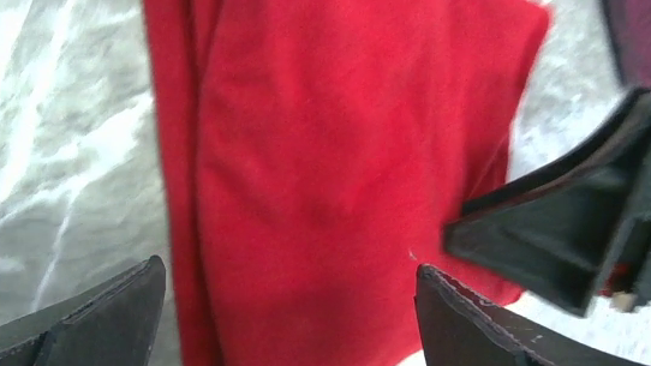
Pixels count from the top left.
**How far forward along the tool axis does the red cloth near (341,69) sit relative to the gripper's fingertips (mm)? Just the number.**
76

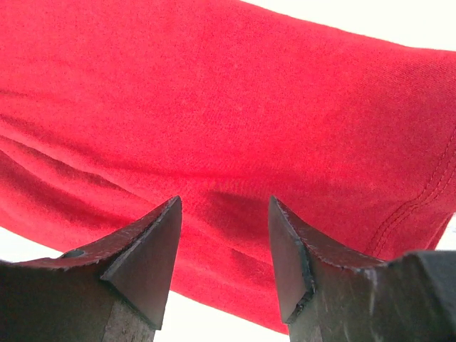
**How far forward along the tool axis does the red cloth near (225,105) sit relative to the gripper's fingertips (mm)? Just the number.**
54

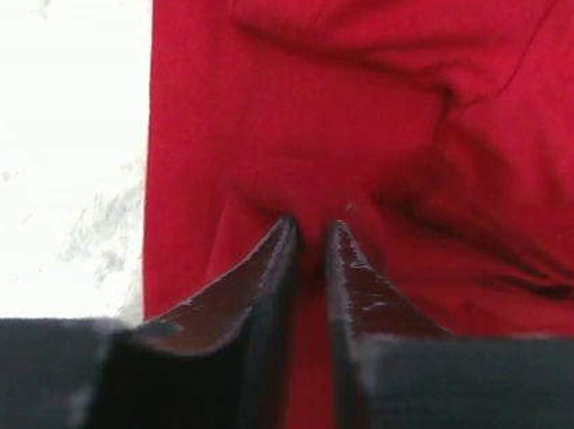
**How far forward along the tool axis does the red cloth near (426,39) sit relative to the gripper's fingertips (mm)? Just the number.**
74

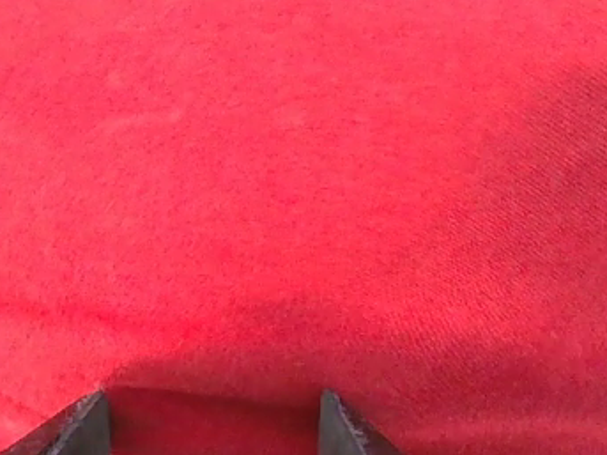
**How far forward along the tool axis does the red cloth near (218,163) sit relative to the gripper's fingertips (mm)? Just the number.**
37

